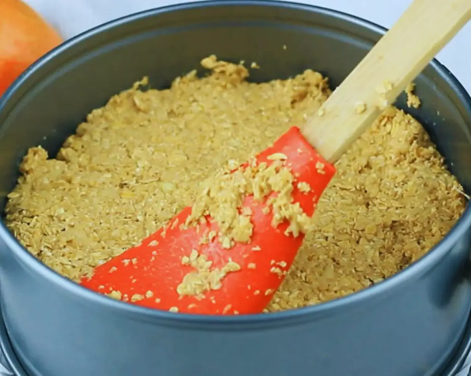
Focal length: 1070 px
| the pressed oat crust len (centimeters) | 19.5 |
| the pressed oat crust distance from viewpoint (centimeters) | 49.7 |
